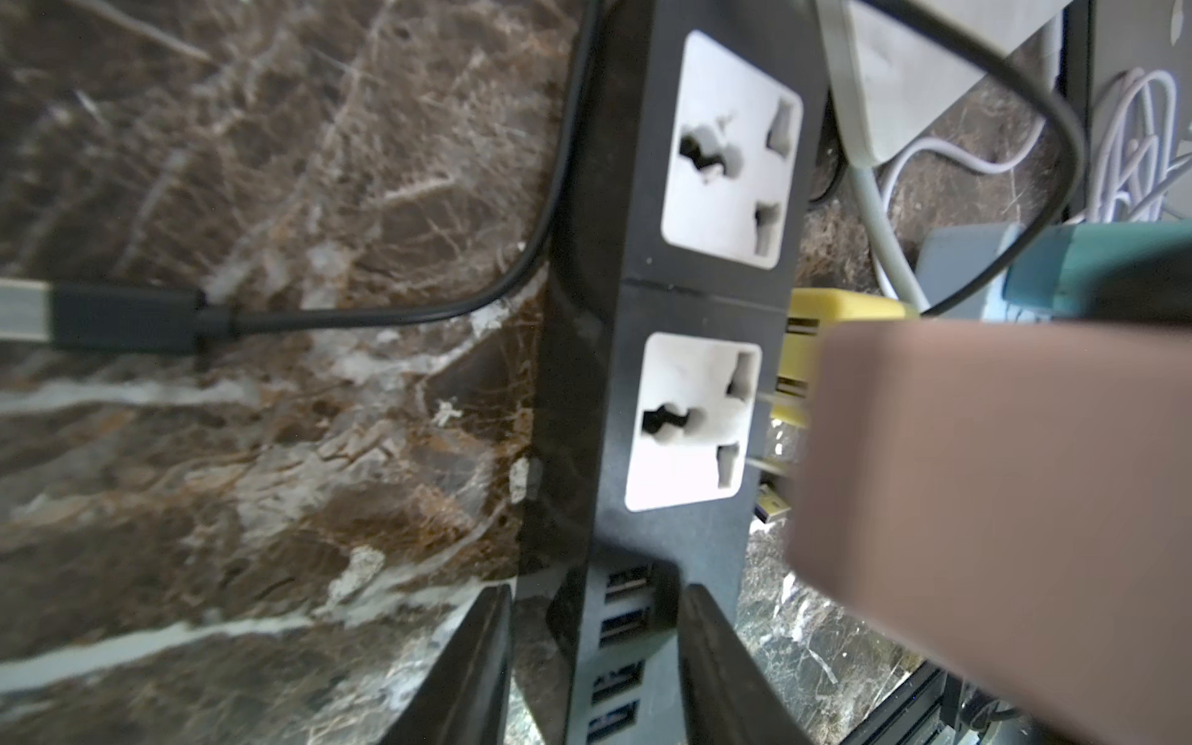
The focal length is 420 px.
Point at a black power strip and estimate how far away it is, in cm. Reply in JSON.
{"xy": [610, 560], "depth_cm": 8.1}
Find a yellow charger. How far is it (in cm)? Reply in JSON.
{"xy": [821, 306], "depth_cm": 12.3}
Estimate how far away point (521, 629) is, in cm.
10.2
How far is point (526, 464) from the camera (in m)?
0.103
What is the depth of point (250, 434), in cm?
7.5
